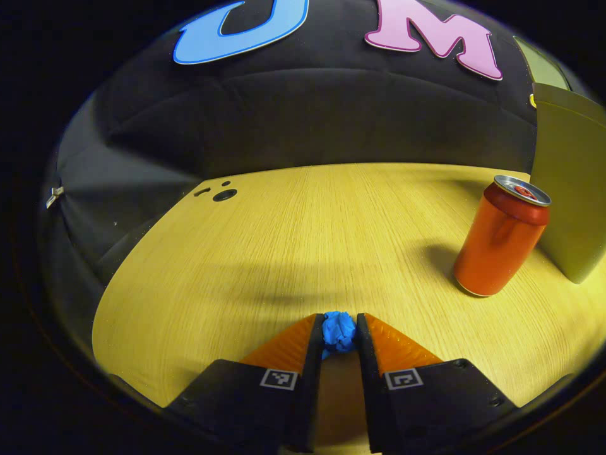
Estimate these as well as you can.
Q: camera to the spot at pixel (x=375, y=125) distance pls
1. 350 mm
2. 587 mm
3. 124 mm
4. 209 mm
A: 1
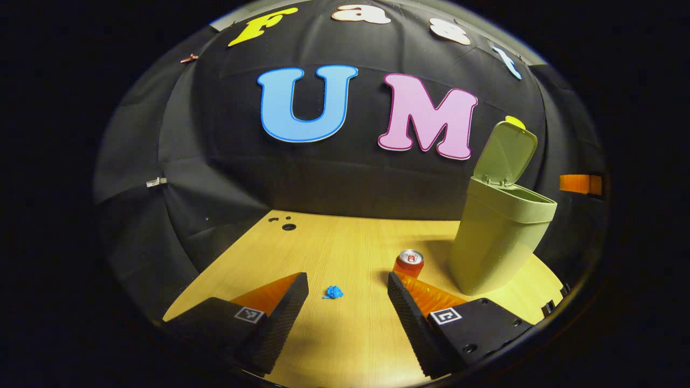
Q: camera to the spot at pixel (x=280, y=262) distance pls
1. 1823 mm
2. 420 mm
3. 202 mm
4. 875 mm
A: 2
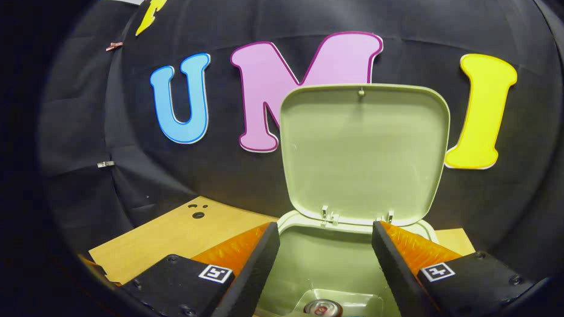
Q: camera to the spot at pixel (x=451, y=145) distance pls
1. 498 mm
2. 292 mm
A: 2
